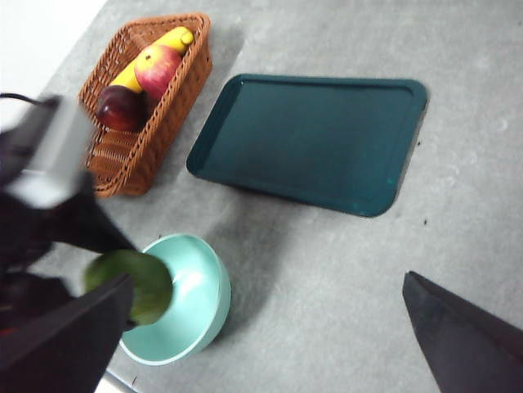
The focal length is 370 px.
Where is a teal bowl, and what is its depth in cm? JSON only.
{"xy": [192, 303], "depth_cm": 39.2}
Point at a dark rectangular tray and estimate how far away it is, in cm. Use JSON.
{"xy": [314, 139], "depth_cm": 42.1}
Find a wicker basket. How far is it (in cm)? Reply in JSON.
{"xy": [172, 106], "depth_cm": 48.9}
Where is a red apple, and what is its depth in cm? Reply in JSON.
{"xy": [158, 70], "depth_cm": 49.4}
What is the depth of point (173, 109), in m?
0.495
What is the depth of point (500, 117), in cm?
35.0
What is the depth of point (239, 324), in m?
0.362
